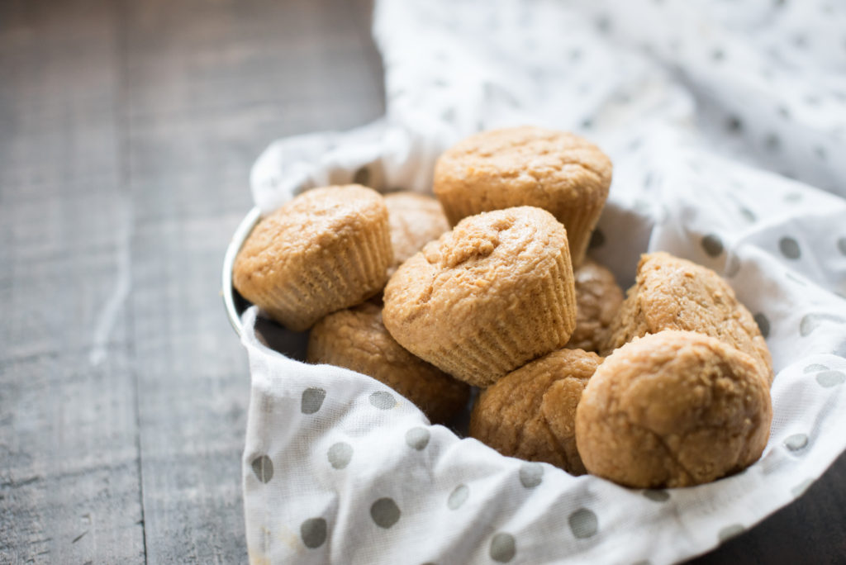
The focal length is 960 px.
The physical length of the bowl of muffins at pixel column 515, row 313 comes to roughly 0.207 m.
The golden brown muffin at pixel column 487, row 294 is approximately 0.069 m in width.
